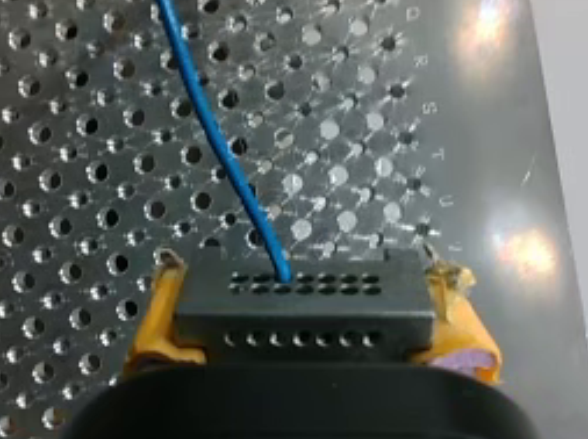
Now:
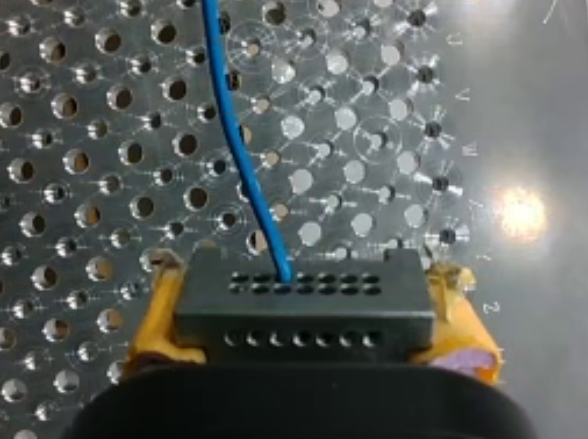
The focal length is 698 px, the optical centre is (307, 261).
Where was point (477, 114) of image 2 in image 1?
[471, 260]
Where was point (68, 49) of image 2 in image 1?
[119, 215]
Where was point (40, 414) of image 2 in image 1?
out of view
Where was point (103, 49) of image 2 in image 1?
[149, 213]
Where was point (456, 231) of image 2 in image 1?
hidden
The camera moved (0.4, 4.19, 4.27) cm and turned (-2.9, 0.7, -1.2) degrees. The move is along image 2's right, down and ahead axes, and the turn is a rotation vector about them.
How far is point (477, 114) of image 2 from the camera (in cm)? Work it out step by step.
In image 1: (471, 260)
Lens distortion: small
With the camera's turn undone = (471, 260) rotated by (2.9, -0.7, 1.2) degrees = (463, 228)
Shift in y = 228 − 114 = 114 px
Pixels from centre = 228 − 261 = -33 px
Depth = (focal length × move down − pixels from centre × move ahead) / shift = (698 × 4.19 − (-33) × 4.27) / 114 = (2924.62 − (-140.91)) / 114 = 3065.53 / 114 = 26.9 cm
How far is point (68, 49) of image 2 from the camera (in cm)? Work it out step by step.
In image 1: (119, 215)
Lens distortion: small
With the camera's turn undone = (119, 215) rotated by (2.9, -0.7, 1.2) degrees = (110, 175)
Shift in y = 175 − 49 = 126 px
Pixels from centre = 175 − 261 = -86 px
Depth = (focal length × move down − pixels from centre × move ahead) / shift = (698 × 4.19 − (-86) × 4.27) / 126 = (2924.62 − (-367.22)) / 126 = 3291.84 / 126 = 26.1 cm
